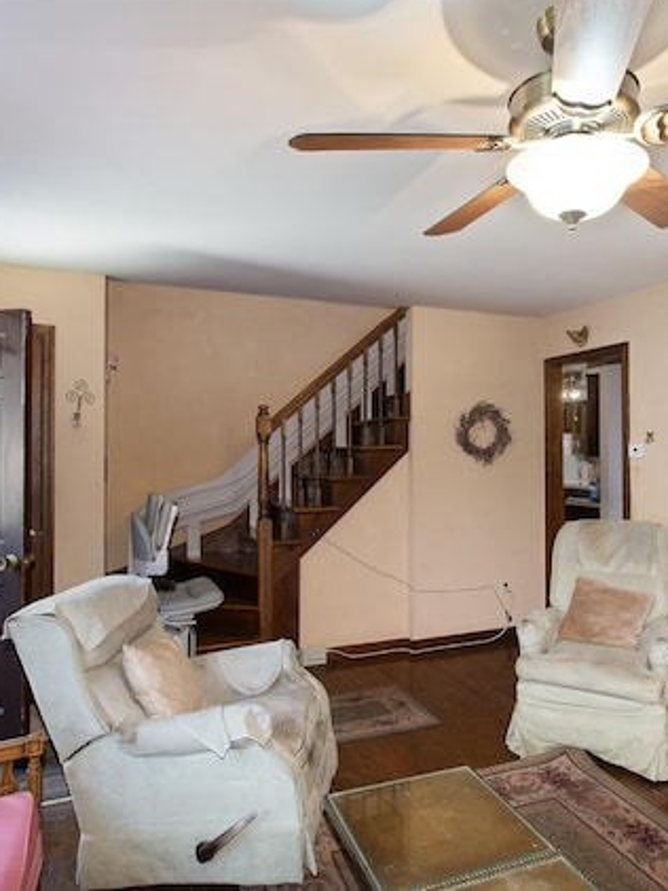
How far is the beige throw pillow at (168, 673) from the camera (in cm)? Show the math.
Edge pixels: (144, 637), (178, 715)
Real size ≈ 29.2 cm
Apparent size = sqrt((178 - 144)^2 + (715 - 637)^2) = 85 px
Focal length ≈ 620 px
Depth = focal length * real size / apparent size = 620 * 29.2 / 85 = 213.0 cm
